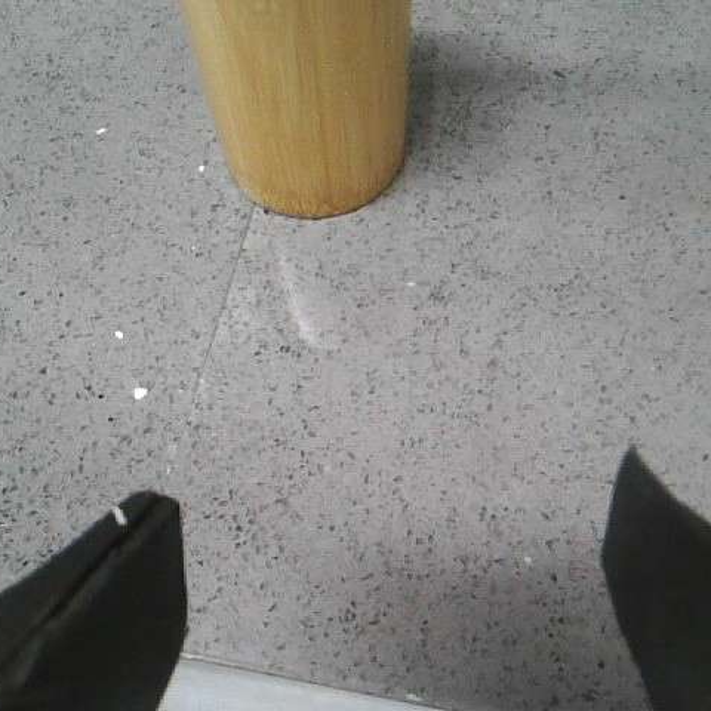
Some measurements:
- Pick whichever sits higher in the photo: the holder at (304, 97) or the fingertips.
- The holder at (304, 97) is higher in the photo.
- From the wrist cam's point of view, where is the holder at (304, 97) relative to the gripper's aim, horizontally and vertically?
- 2.9 centimeters to the left and 6.0 centimeters up, roughly.
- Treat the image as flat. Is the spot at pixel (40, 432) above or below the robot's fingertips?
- The spot at pixel (40, 432) appears above the robot's fingertips in the image.
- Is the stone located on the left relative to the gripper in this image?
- yep
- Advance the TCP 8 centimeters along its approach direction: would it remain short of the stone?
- yep
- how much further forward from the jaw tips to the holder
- 16.6 centimeters along the approach axis.
